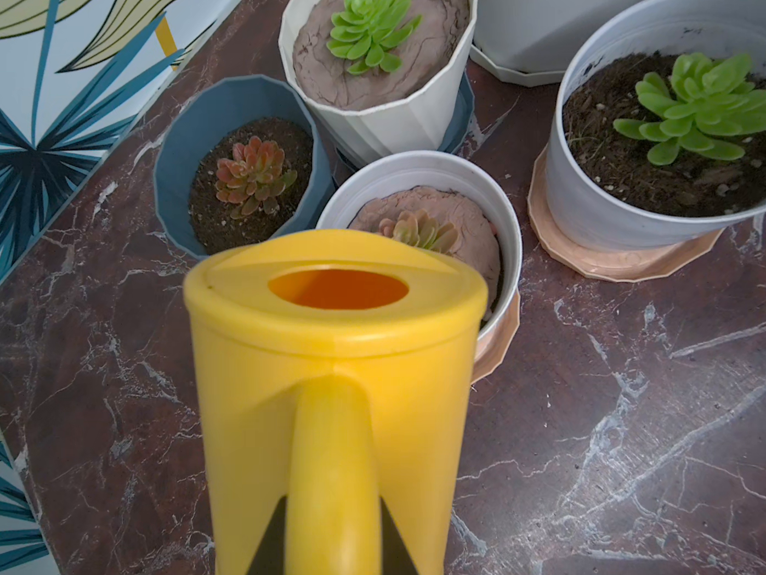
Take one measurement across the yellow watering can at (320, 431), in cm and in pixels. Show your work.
True size ≈ 7.6 cm
Edge pixels: (203, 445), (464, 416)
Size in the image = sqrt((464 - 203)^2 + (445 - 416)^2) = 263 px
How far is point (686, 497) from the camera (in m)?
0.270
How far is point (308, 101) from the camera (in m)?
0.256
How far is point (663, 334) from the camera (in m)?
0.287
